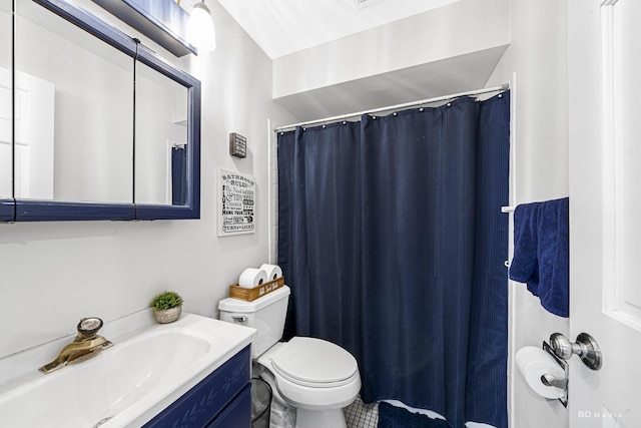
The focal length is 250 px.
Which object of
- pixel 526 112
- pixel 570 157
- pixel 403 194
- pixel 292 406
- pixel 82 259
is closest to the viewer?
pixel 570 157

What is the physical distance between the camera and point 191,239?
3.84ft

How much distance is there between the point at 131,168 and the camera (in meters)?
0.92

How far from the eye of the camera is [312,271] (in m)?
1.72

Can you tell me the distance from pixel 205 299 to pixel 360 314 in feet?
3.02

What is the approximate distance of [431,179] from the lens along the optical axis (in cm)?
145

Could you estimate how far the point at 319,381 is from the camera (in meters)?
1.14

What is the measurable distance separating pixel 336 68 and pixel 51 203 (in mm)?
1520

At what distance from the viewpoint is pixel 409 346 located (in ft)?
4.83

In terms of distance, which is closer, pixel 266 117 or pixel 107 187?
pixel 107 187

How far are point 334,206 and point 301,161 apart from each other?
1.32ft

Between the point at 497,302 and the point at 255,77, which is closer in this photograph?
the point at 497,302

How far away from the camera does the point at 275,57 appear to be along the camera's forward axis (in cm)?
176

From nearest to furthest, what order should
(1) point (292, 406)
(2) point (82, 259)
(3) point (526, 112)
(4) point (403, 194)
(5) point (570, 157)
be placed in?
(5) point (570, 157) → (2) point (82, 259) → (3) point (526, 112) → (1) point (292, 406) → (4) point (403, 194)

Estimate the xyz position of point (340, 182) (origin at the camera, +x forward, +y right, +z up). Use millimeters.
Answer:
(1634, 127, 202)

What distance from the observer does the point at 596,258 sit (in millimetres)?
478

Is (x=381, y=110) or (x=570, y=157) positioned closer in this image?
(x=570, y=157)

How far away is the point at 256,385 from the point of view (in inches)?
51.5

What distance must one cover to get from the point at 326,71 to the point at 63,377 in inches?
70.8

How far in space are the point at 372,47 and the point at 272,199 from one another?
1132 millimetres

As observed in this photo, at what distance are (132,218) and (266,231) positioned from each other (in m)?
0.92

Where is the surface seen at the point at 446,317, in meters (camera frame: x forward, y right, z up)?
(1.40, 0.70, -0.58)

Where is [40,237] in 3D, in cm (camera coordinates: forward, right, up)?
(71, -79, -6)
